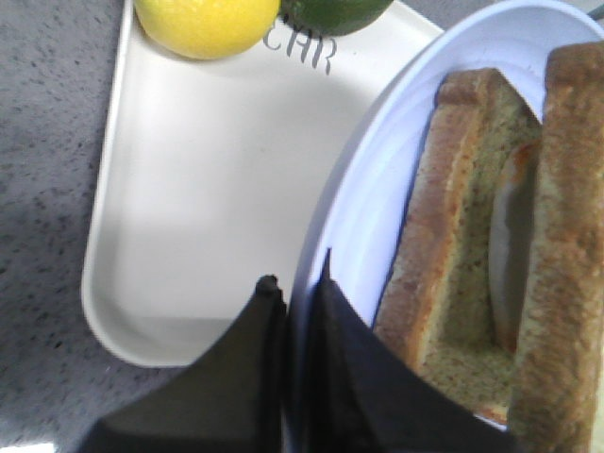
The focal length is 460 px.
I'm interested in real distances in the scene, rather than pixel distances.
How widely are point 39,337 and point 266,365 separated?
0.142 meters

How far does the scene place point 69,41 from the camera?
21.5 cm

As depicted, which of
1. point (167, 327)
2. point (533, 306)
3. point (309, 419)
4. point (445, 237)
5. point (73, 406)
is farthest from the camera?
point (167, 327)

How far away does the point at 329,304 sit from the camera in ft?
0.330

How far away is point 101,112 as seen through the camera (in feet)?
0.712

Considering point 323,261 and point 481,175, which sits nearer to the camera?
point 323,261

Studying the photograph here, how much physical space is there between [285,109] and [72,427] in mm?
196

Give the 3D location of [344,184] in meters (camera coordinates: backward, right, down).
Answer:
(-0.115, 0.010, -0.005)

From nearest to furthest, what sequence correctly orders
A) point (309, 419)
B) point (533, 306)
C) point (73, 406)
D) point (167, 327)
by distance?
1. point (309, 419)
2. point (533, 306)
3. point (73, 406)
4. point (167, 327)

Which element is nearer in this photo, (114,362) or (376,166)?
(376,166)

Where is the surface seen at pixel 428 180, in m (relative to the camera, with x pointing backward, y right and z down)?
(-0.168, 0.046, -0.009)

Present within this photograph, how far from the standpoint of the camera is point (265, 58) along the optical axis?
0.286m

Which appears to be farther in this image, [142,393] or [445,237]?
[142,393]

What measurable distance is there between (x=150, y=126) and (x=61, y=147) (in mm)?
42

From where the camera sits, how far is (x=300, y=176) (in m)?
0.284

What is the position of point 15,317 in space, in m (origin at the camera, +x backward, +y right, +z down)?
(-0.180, -0.111, 0.043)

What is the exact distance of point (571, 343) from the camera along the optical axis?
11.2 cm

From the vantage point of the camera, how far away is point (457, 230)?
16.0cm

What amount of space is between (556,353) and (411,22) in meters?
0.331

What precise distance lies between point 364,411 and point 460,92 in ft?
0.437

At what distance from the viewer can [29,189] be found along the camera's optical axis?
192mm

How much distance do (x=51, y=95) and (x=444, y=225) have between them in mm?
174

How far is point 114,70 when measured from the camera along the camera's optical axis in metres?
0.225
